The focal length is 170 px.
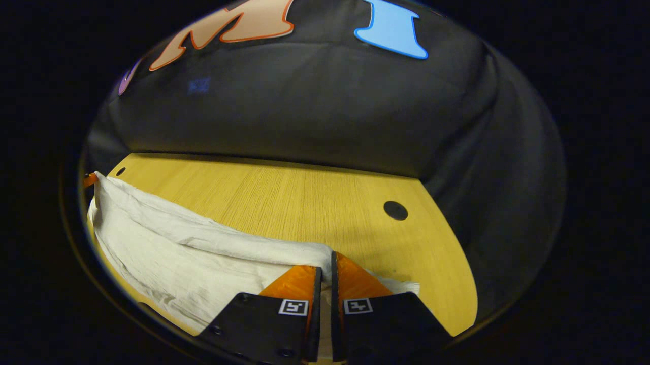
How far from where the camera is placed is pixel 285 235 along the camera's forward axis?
215mm

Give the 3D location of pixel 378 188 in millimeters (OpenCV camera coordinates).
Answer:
(118, 6, 353)

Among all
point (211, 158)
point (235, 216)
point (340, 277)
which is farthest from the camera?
point (211, 158)

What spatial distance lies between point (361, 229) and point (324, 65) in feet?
1.004

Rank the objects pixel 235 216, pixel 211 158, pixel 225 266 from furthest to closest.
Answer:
pixel 211 158 > pixel 235 216 > pixel 225 266

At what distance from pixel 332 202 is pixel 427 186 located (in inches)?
12.54

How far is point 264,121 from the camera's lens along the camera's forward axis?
25.4cm

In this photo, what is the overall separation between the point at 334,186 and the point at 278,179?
11.7 centimetres

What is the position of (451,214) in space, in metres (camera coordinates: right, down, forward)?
(0.411, 0.103, 0.413)

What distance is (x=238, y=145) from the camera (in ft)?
0.940

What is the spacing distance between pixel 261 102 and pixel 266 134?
0.072m

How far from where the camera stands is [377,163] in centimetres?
34.8

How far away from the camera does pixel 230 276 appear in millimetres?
139

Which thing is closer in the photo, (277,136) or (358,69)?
(358,69)

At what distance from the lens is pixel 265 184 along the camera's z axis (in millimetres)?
300

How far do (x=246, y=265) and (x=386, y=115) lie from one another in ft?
1.132

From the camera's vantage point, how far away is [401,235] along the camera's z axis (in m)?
0.247

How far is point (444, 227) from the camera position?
0.271m

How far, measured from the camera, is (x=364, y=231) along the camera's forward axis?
0.246 meters

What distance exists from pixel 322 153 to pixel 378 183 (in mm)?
155

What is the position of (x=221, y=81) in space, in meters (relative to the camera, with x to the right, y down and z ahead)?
(-0.179, -0.204, 0.176)

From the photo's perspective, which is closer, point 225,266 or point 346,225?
point 225,266
